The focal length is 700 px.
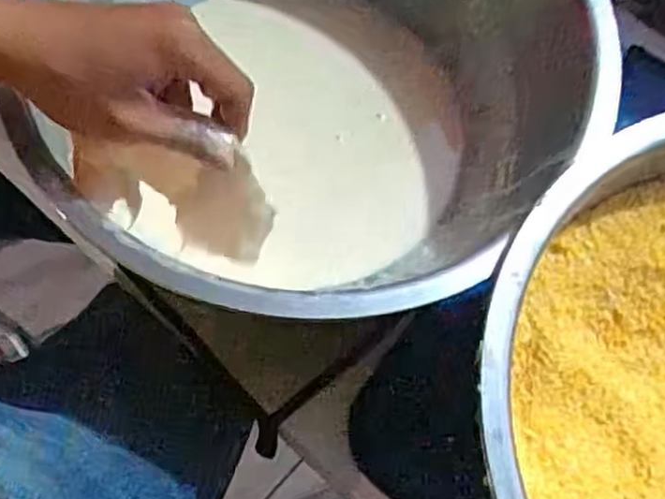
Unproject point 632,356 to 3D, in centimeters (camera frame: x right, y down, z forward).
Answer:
(17.4, 6.4, 45.1)

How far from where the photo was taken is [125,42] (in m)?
0.323

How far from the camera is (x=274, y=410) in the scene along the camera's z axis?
481 millimetres

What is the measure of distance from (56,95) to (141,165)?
0.064 metres

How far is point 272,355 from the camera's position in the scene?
477mm

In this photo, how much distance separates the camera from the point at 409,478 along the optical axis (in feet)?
1.512

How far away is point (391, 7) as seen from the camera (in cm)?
59.6

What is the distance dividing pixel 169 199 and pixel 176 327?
11.5 centimetres

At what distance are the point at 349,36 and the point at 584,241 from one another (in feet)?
0.949

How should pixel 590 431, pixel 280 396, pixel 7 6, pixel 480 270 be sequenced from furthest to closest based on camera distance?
1. pixel 280 396
2. pixel 590 431
3. pixel 480 270
4. pixel 7 6

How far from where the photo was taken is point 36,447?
382 millimetres

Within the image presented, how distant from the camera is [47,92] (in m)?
0.324

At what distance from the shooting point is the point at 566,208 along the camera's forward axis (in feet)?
1.304

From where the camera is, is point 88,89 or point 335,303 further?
point 335,303

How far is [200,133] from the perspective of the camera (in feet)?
1.152

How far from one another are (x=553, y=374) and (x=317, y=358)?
142 mm

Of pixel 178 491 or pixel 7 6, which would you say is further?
pixel 178 491

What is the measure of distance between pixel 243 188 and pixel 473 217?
0.559ft

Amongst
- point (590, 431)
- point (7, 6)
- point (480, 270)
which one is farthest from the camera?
point (590, 431)

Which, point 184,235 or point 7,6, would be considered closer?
point 7,6

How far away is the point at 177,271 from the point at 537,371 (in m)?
0.214

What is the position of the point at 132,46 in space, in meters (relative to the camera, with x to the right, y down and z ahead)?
(-0.096, -0.097, 0.323)

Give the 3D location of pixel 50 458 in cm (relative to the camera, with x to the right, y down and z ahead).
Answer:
(-16.3, 12.1, 38.2)
